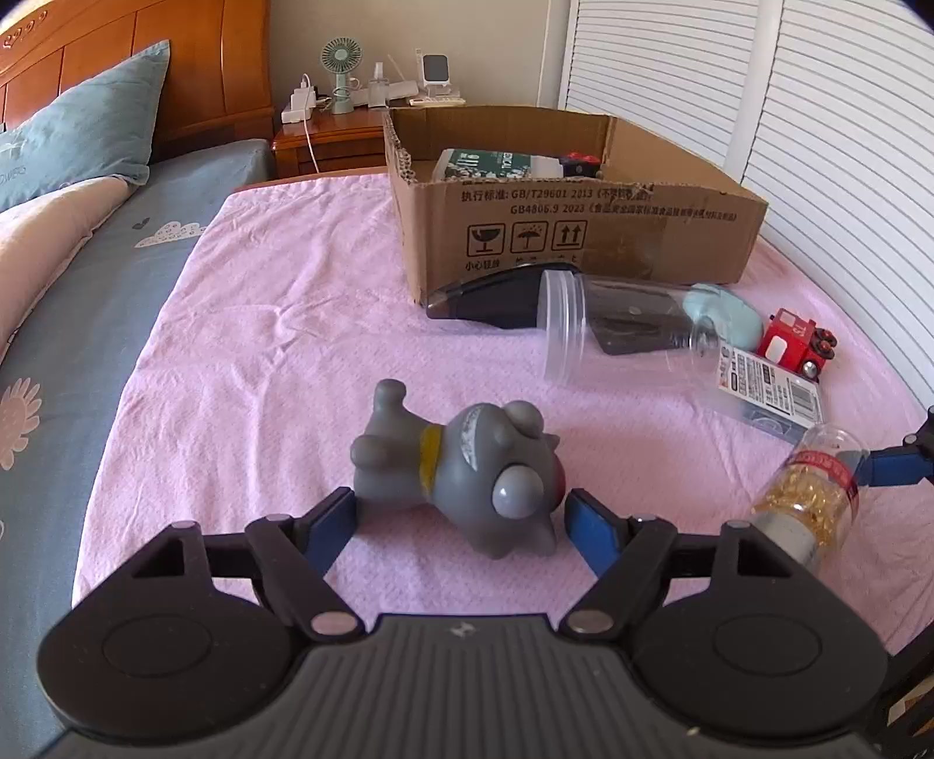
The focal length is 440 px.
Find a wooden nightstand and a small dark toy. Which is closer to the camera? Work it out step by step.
Wooden nightstand: at (348, 140), depth ≈ 76.8 cm
Small dark toy: at (488, 470), depth ≈ 12.3 cm
Compare the depths: 12.3 < 76.8
Answer: small dark toy
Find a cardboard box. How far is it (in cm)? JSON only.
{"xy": [663, 214], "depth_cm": 22.4}
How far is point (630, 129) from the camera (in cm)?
37.0
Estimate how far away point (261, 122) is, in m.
0.81
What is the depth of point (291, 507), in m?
0.16
